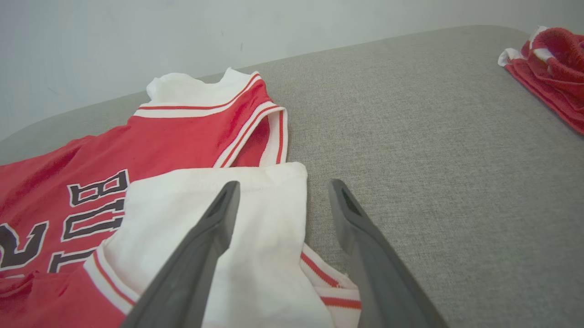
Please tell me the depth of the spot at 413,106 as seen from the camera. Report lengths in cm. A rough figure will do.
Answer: 19 centimetres
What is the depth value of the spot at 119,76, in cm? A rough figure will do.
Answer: 58 centimetres
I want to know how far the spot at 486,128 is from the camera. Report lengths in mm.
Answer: 163 millimetres
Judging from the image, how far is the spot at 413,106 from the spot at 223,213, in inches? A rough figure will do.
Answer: 7 inches
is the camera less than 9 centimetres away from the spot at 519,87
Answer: no
